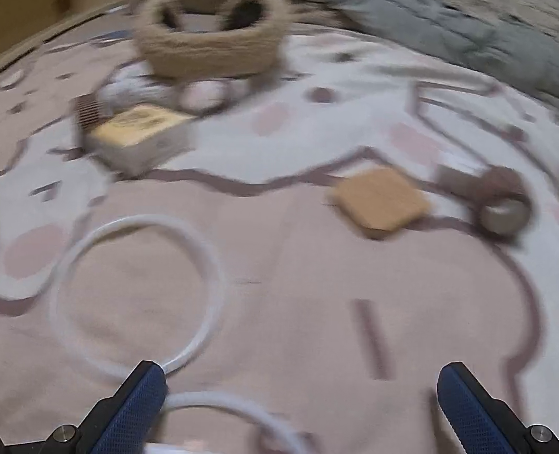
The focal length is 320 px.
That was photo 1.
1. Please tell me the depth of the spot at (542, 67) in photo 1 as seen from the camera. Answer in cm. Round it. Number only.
42
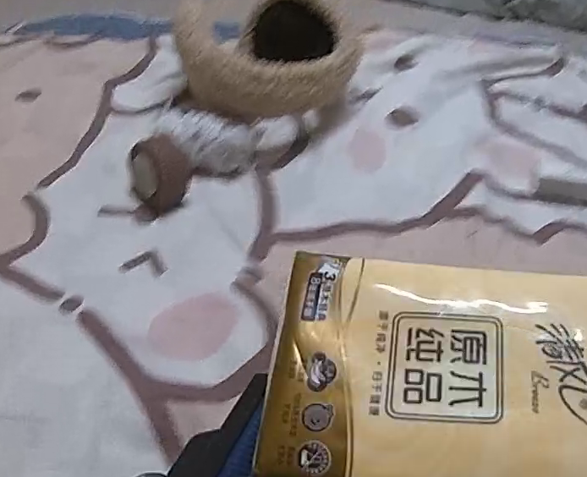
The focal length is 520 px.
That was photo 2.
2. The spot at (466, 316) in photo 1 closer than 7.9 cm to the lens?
No
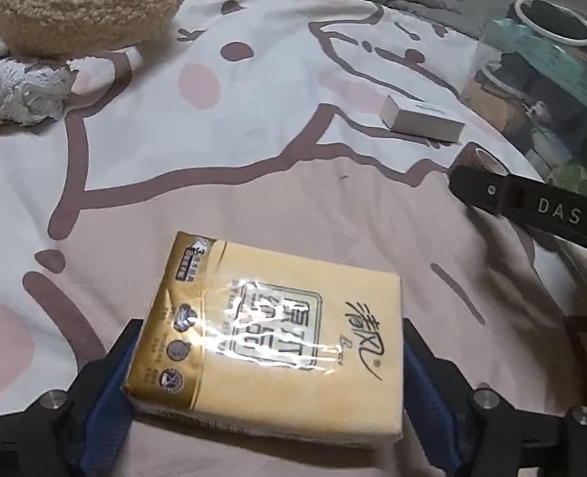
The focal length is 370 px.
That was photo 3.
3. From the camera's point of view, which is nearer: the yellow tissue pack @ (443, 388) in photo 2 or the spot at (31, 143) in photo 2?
yellow tissue pack @ (443, 388) in photo 2
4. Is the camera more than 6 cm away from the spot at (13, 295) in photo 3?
Yes
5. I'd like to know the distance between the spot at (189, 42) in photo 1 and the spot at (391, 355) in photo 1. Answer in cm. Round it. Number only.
24
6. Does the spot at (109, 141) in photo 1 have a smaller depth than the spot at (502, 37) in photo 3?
Yes
